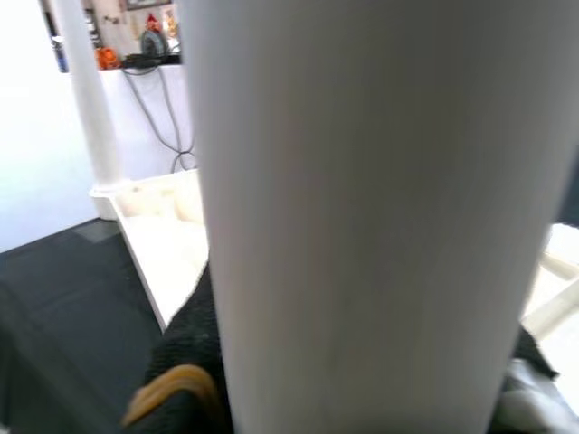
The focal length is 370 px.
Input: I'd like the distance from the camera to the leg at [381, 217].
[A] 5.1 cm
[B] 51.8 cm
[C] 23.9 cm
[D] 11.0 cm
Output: A
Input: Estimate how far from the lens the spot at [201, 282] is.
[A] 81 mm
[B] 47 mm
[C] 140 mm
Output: A
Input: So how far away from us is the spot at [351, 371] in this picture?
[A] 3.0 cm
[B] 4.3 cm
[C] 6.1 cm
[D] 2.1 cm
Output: C
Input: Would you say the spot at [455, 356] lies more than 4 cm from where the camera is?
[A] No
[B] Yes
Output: B
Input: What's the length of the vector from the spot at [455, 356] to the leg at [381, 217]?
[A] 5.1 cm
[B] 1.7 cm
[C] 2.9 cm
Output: C
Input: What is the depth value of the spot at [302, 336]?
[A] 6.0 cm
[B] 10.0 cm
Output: A
